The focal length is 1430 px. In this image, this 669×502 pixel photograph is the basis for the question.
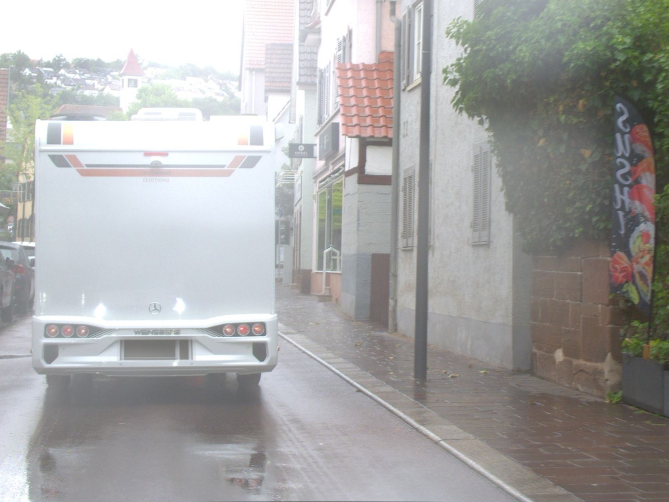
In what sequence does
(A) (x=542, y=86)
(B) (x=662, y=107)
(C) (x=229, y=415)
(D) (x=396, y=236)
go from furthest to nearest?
(D) (x=396, y=236) > (C) (x=229, y=415) > (A) (x=542, y=86) > (B) (x=662, y=107)

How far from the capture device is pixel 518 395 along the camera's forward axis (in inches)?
554

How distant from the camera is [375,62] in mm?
30649

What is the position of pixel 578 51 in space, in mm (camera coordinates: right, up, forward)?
(2175, 1765, 12803)

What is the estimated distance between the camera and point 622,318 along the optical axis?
43.1 feet

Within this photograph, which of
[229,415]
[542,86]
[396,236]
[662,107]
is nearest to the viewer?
[662,107]

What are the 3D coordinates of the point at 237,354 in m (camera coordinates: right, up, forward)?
(-0.87, -0.92, 12.85)

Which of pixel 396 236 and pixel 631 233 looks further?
pixel 396 236

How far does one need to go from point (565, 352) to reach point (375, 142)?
13.6 metres

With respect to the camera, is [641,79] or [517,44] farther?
[517,44]

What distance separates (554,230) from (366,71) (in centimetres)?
1582

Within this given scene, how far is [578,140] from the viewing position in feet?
43.4

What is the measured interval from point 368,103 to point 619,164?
52.8ft

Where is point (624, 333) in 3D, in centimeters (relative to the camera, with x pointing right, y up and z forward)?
(265, -75, 1316)

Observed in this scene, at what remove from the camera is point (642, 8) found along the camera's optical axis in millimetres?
12794

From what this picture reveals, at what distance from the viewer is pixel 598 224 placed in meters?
13.2

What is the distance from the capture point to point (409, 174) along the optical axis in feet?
75.5

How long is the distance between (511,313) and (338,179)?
2188cm

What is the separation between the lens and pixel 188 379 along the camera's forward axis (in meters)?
12.8

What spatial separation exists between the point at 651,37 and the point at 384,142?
15.6 meters

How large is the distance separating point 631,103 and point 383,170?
620 inches

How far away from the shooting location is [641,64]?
12.4 metres

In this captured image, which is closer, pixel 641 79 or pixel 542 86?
pixel 641 79
